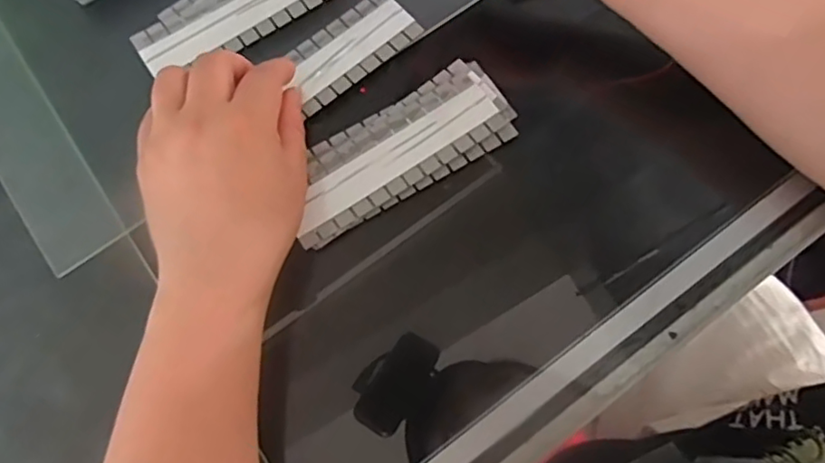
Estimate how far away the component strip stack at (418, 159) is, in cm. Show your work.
Opposite edges: (298, 238), (516, 112)
Real size ≈ 13.4 cm
Size in pixels = √((516 − 298)² + (238 − 112)²) = 252 px
Focal length ≈ 620 px
Depth = focal length × real size / size in pixels = 620 × 13.4 / 252 = 33.0 cm
